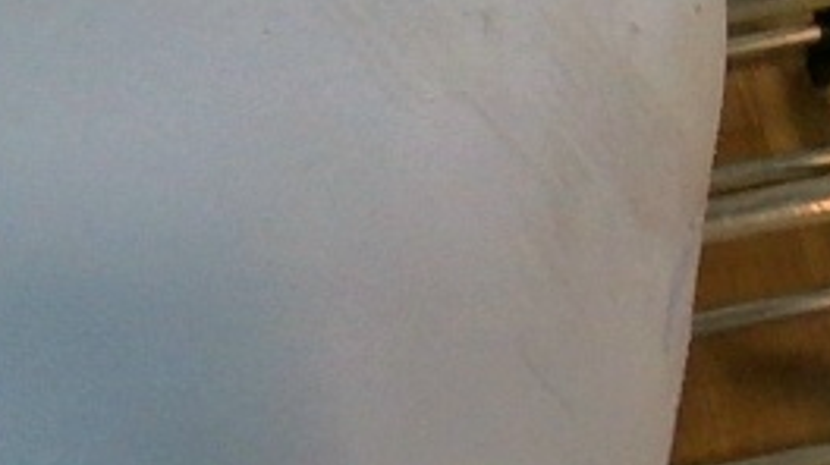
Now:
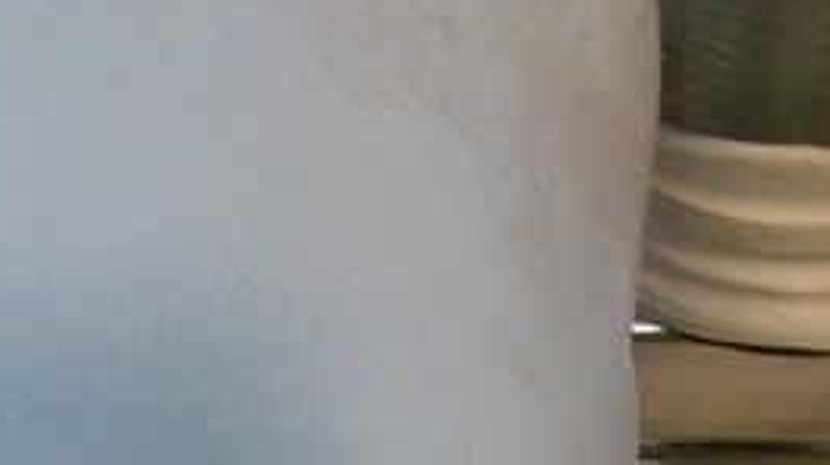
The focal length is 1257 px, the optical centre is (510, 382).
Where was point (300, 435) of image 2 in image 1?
moved
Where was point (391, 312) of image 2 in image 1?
moved
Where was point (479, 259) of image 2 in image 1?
moved
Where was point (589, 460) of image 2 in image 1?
moved
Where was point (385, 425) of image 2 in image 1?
moved
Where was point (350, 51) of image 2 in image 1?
moved
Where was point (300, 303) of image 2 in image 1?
moved
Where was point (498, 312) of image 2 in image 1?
moved
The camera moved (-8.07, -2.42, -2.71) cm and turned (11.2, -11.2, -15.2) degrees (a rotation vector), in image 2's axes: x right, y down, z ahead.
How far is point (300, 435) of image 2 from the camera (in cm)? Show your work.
Same point in image 1: it moved, so can't triangulate
Depth by eye ~ 7.6 cm
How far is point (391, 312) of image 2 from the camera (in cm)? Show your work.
Same point in image 1: it moved, so can't triangulate
Depth by eye ~ 8.3 cm
